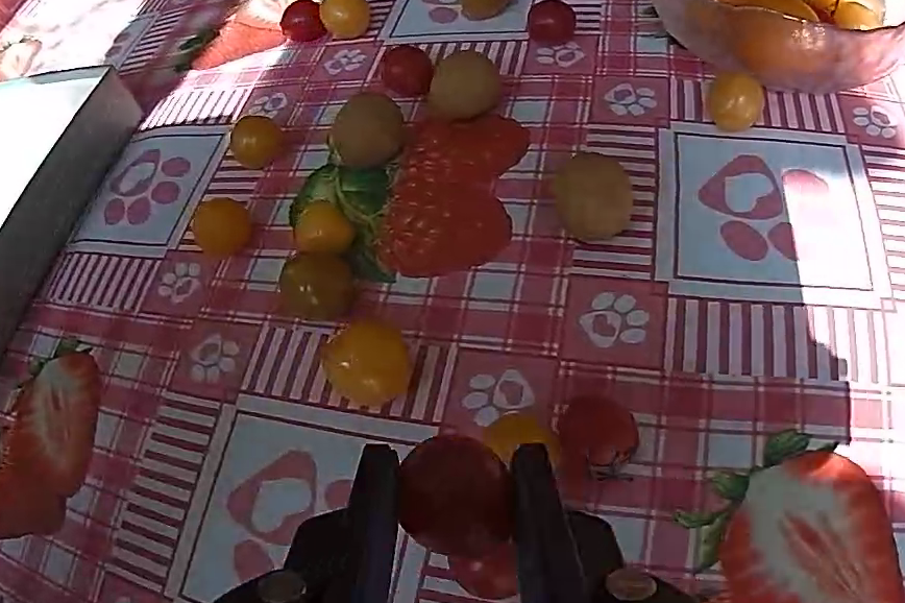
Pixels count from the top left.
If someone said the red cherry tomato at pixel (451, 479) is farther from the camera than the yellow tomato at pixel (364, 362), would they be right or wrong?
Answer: Wrong
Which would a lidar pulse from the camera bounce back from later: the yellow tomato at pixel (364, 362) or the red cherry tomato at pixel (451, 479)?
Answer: The yellow tomato
